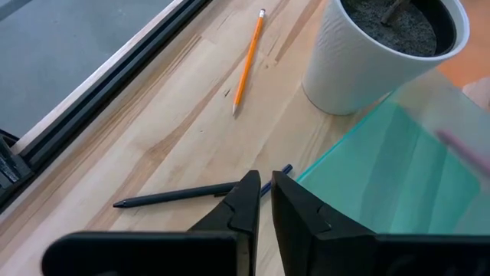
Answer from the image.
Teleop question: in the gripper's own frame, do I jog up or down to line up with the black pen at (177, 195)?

down

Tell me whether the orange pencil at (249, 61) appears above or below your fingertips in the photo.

above

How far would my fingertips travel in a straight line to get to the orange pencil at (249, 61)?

26.0cm

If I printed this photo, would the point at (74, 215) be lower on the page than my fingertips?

yes

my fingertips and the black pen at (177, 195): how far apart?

17.8cm

